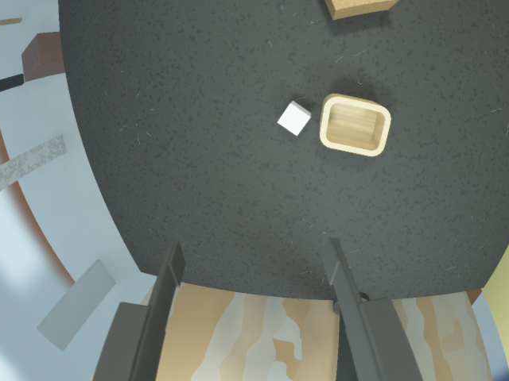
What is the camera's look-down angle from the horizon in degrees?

58

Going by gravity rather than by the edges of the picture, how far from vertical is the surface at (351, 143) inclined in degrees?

1

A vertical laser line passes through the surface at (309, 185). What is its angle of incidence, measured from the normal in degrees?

0

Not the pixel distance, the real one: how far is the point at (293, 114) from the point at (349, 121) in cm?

8.1

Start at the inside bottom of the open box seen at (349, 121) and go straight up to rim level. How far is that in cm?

4.3

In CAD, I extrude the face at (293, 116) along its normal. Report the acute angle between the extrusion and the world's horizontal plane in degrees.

90

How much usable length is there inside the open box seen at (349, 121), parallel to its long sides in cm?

7.0

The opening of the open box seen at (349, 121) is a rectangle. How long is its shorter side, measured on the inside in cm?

5.1

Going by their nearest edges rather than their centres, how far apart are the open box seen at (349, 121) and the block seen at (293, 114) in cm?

1.5

